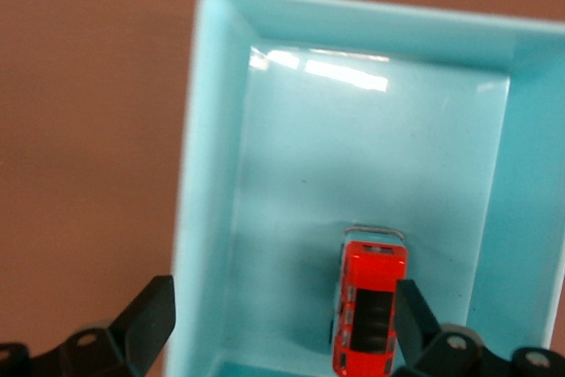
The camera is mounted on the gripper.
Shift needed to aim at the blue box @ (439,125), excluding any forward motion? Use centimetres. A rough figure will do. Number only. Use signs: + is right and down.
[+12, -6]
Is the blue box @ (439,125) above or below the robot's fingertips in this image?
above
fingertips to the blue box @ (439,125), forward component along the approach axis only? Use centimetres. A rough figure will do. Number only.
16
